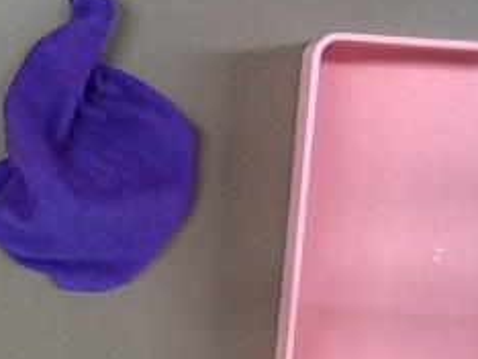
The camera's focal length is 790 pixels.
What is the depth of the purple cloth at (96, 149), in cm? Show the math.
True size ≈ 15.7 cm
Edge pixels: (7, 93), (191, 210)
Size in the image = √((191 - 7)² + (210 - 93)²) = 218 px
Distance = focal length × true size / size in the image = 790 × 15.7 / 218 = 56.9 cm
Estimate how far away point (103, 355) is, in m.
0.619
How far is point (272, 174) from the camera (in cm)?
58.4
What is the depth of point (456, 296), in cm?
59.2
